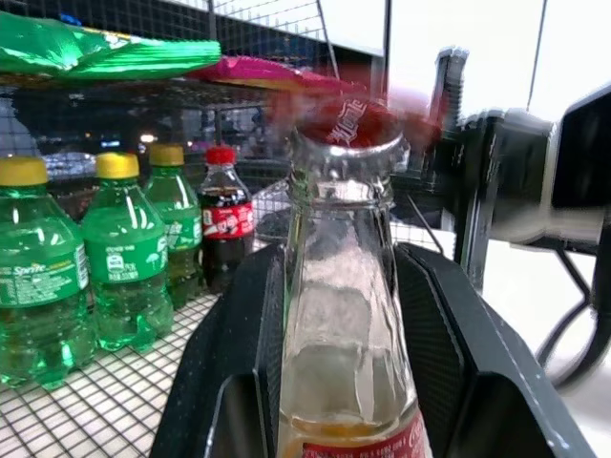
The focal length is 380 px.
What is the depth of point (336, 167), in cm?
9.2
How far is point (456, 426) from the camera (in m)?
0.06
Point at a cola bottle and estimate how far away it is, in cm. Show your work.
Location: (227, 221)
Endpoints: (203, 220), (253, 218)
Apparent span = sqrt((253 - 203)**2 + (220 - 218)**2) = 50 px
Actual span ~ 5.9 cm
Depth = focal length * actual span / apparent span = 380 * 5.9 / 50 = 44.8 cm
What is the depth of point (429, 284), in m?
0.07
